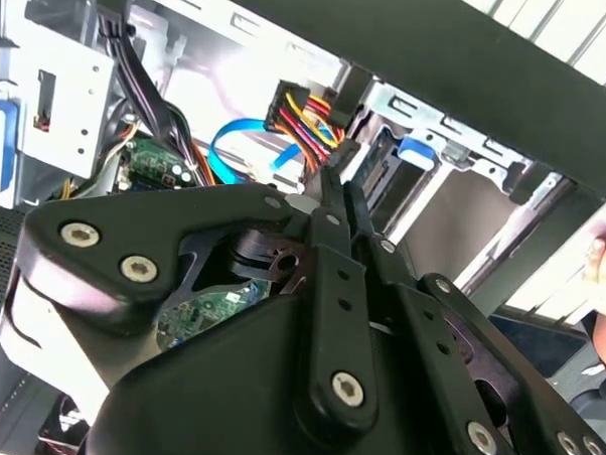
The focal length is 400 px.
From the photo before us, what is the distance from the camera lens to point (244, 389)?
0.066 metres

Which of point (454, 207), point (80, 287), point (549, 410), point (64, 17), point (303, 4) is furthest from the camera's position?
point (454, 207)

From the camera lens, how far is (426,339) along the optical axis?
88 millimetres

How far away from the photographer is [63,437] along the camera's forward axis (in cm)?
34.3

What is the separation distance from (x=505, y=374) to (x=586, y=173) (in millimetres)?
117

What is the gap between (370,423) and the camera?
6.3 cm

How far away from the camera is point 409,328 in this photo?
9.2cm

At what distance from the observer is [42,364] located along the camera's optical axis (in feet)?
0.247

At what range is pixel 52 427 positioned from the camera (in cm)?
34.2

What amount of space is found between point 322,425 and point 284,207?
7.1 cm

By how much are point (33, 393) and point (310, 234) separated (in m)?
0.386

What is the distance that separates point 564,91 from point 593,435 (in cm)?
12.3

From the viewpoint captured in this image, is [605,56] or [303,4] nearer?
[303,4]

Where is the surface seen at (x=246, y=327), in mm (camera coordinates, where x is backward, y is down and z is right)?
(-78, 19, -11)

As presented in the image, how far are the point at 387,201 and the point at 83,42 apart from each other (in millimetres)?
176

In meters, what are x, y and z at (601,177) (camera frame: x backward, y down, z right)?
(-0.170, -0.022, 0.129)

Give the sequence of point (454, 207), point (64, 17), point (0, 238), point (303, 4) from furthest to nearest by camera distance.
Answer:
point (0, 238) > point (454, 207) > point (64, 17) > point (303, 4)

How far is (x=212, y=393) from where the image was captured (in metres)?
0.063

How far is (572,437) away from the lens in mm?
84

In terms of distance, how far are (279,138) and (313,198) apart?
0.660ft

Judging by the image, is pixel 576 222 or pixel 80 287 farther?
pixel 576 222

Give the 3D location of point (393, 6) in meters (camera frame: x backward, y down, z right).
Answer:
(-0.139, -0.078, 0.032)

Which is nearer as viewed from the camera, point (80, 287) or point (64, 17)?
point (80, 287)
